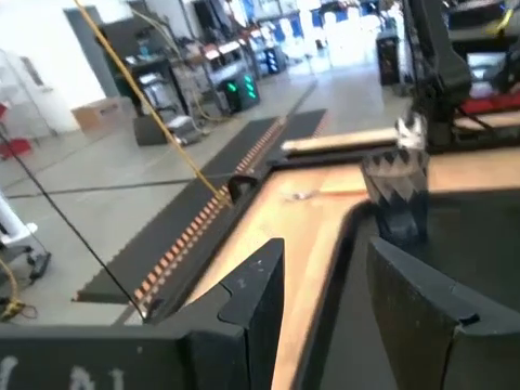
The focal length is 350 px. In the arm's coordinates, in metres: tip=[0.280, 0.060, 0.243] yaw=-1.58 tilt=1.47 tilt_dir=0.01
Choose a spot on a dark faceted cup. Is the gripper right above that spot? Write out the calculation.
Dark faceted cup: at (406, 220)
Going straight down, the gripper lands: below the image
Gap right in the image ≈ 0.096 m
Gap up in the image ≈ 0.328 m
Image right, in the arm's axes = (cos(yaw), sin(yaw)) = (cos(-1.58), sin(-1.58)) = (-0.009, -1.000)
Image up, in the arm's axes = (-sin(yaw), cos(yaw)) = (1.000, -0.009)
Move = gap right * image right + gap up * image up = 0.096 * (-0.009, -1.000) + 0.328 * (1.000, -0.009) = (0.327, -0.099) m
New position = tip + move = (0.280, 0.060) + (0.327, -0.099) = (0.607, -0.039) m
Distance to move = sqrt(0.327^2 + (-0.099)^2) = 0.342 m
Lined up (within 0.02 m)? 0.342 >= 0.02, so no
